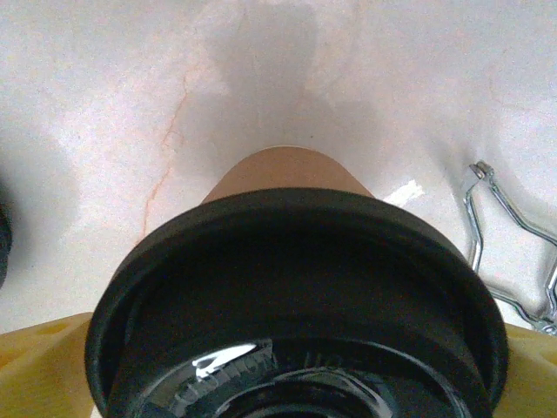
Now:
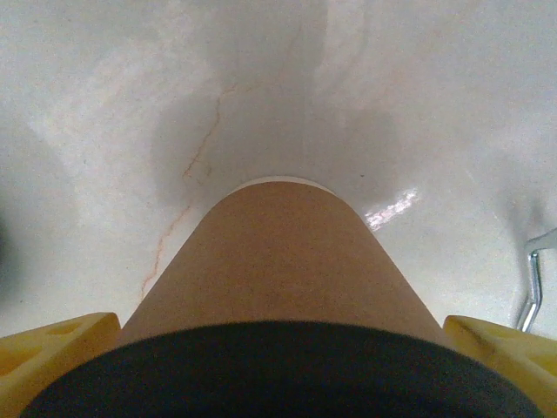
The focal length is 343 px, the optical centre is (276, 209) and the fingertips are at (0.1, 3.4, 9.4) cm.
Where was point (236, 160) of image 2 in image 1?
[204, 130]
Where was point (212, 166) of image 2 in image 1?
[185, 136]
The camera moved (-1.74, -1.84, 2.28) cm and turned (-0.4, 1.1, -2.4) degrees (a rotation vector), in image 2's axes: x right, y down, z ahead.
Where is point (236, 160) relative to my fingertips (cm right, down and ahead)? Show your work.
In image 1: (204, 130)
Lens distortion: small
Corrected for the turn = (204, 130) rotated by (0.4, -1.1, 2.4) degrees = (200, 124)
Disparity in x = 200 − 236 = -36 px
Pixels from centre = 200 − 276 = -76 px
Depth = (focal length × move right − pixels from centre × move ahead) / disparity = (343 × (-1.74) − (-76) × 2.28) / (-36) = (-596.82 − (-173.28)) / (-36) = -423.54 / (-36) = 11.8 cm
Right of the camera = (x − centre x) × depth / focal length = (236 − 276) × 11.8 / 343 = -1.4 cm
Down from the camera = (y − centre y) × depth / focal length = (160 − 209) × 11.8 / 343 = -1.7 cm
From the fingertips = (right, down, depth) − fingertips = (-1.4, -1.7, 11.8) − (0.1, 3.4, 9.4) = (-1.5, -5.1, 2.4) cm
Between the fingers? no
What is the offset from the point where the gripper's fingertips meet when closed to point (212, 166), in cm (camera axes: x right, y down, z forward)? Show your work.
In image 1: (185, 136)
Lens distortion: small
Corrected for the turn = (185, 136) rotated by (0.4, -1.1, 2.4) degrees = (181, 129)
Disparity in y = 129 − 166 = -37 px
Pixels from centre = 129 − 209 = -80 px
Depth = (focal length × move down − pixels from centre × move ahead) / disparity = (343 × (-1.84) − (-80) × 2.28) / (-37) = (-631.12 − (-182.4)) / (-37) = -448.72 / (-37) = 12.1 cm
Right of the camera = (x − centre x) × depth / focal length = (212 − 276) × 12.1 / 343 = -2.3 cm
Down from the camera = (y − centre y) × depth / focal length = (166 − 209) × 12.1 / 343 = -1.5 cm
From the fingertips = (right, down, depth) − fingertips = (-2.3, -1.5, 12.1) − (0.1, 3.4, 9.4) = (-2.4, -4.9, 2.7) cm
Between the fingers? no
